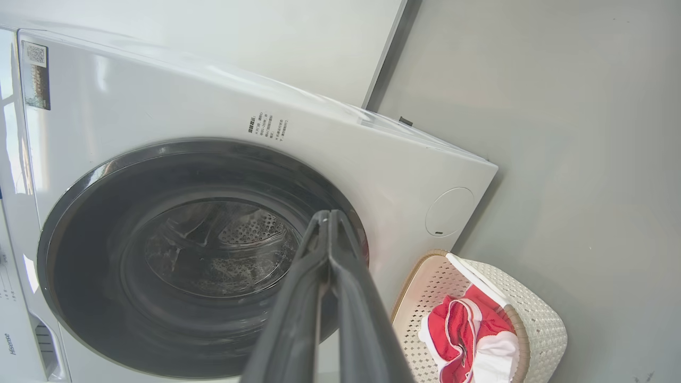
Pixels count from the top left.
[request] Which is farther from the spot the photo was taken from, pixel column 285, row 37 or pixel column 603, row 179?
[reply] Pixel column 285, row 37
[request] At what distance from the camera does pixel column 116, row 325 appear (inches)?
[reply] 16.9 inches
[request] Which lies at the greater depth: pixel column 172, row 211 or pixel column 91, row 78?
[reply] Pixel column 172, row 211
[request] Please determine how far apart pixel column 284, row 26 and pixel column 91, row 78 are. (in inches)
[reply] 26.9 inches
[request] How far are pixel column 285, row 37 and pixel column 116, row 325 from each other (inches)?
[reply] 33.9 inches
